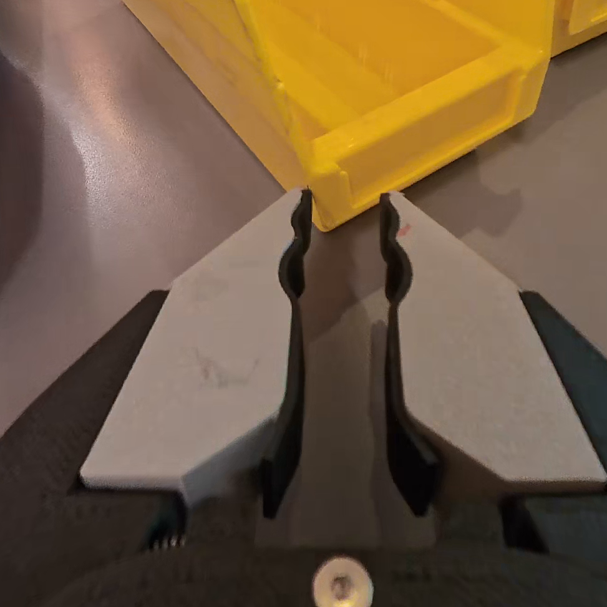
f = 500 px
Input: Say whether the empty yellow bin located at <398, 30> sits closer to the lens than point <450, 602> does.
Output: No.
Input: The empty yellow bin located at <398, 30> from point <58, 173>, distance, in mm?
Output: My estimate is 171 mm.
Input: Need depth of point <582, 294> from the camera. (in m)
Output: Roughly 0.16 m from the viewpoint.
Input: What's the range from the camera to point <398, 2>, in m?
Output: 0.19 m, roughly.
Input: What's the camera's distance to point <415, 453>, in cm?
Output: Depth: 7 cm.
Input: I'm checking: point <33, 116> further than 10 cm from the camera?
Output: Yes.
